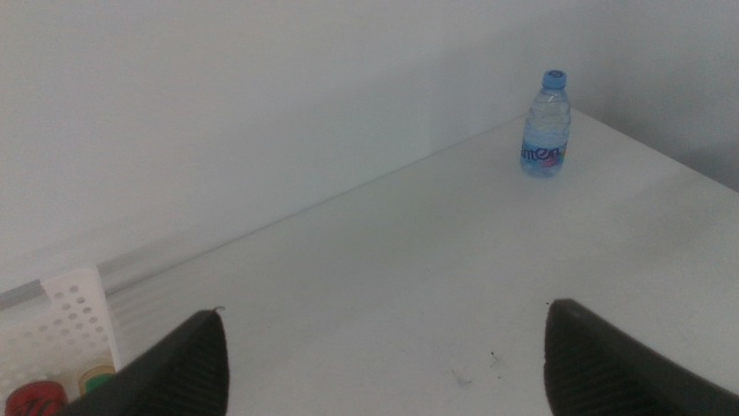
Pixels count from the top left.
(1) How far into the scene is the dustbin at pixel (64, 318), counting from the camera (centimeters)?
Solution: 55.0 centimeters from the camera.
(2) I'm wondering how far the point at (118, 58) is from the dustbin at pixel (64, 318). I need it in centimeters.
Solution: My estimate is 28.0 centimeters.
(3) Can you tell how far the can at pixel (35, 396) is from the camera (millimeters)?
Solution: About 525 millimeters.
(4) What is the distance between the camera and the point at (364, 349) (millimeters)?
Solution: Maybe 599 millimeters.
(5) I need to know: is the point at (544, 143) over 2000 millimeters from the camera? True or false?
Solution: false
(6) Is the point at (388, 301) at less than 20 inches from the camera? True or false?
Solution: false
